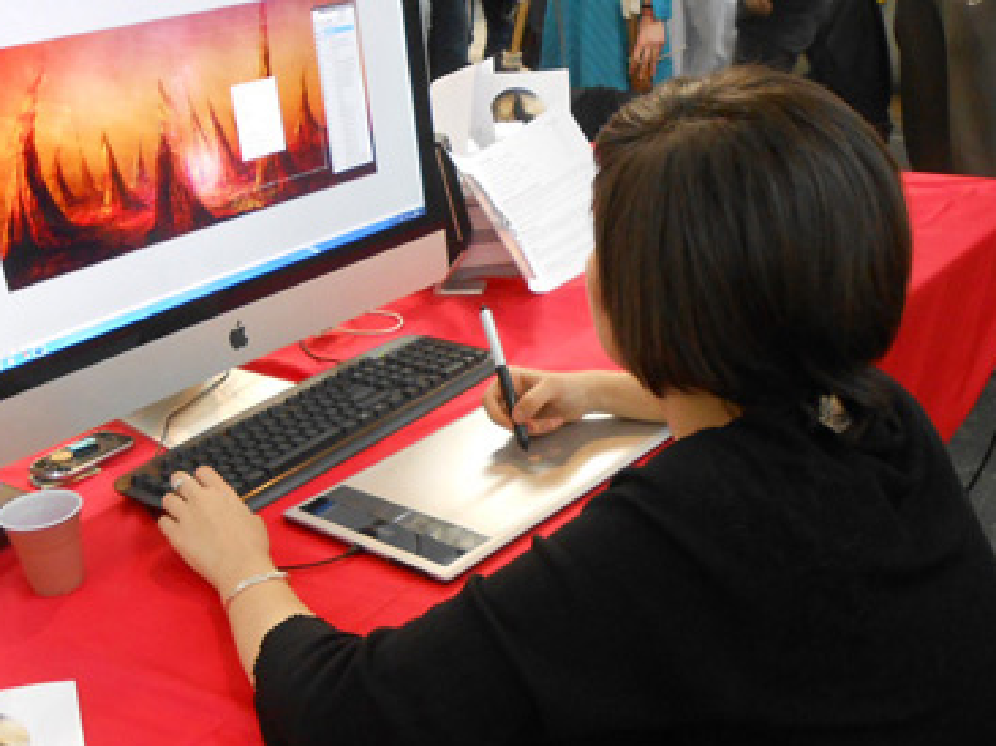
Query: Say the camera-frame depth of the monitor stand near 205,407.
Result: Roughly 1.80 m.
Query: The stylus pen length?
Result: Around 0.15 m, longest side.
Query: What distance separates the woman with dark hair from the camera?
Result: Depth: 1.19 m.
